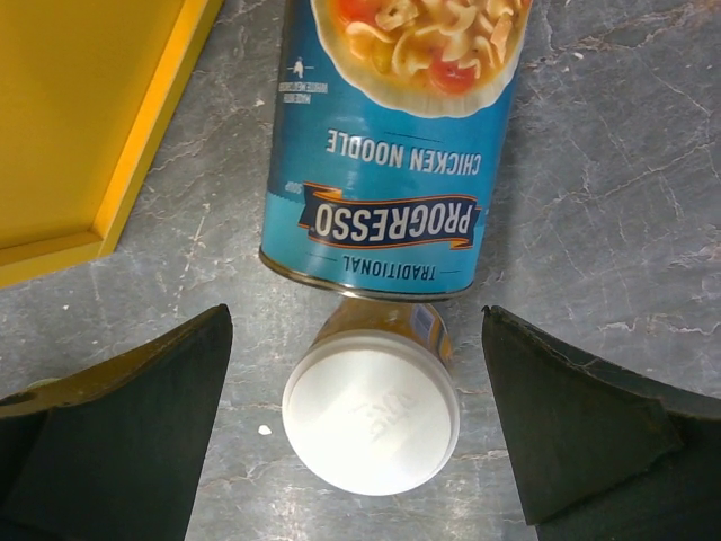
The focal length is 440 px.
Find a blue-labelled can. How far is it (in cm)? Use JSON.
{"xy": [394, 98], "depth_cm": 12.3}
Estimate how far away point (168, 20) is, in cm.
18.7
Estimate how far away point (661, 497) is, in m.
0.065
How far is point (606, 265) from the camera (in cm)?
20.5
